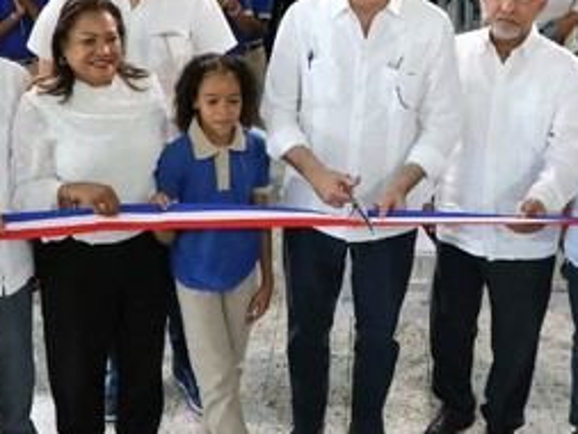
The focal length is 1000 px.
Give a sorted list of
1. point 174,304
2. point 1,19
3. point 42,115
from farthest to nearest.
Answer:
1. point 1,19
2. point 174,304
3. point 42,115

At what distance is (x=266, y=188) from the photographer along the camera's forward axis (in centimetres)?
300

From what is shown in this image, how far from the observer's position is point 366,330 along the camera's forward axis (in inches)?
126

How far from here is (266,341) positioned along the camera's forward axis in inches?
163

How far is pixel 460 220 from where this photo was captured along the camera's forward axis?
2.93 m

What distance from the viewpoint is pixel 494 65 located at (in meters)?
2.94

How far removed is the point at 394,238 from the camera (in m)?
3.06

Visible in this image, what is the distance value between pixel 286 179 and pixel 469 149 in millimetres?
579

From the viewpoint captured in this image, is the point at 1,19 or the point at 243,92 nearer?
the point at 243,92

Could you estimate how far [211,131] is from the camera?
2.87 m

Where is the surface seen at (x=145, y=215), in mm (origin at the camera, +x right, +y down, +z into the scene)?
(-401, -6, 2830)

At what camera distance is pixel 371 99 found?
9.61 feet

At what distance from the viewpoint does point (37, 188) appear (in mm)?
2826

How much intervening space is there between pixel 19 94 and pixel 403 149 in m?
1.12

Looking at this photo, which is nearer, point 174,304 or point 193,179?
point 193,179

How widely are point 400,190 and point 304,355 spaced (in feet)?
2.13

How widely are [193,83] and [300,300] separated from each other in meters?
0.78

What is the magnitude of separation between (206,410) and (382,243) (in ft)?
2.40

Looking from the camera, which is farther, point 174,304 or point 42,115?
point 174,304

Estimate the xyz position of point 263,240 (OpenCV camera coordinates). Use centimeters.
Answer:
(-7, 7, 307)

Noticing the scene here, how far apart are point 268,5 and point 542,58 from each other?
310 centimetres

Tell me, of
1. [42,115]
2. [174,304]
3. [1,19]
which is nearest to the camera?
[42,115]

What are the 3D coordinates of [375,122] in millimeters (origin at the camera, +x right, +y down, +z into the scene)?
(259, -282, 2955)
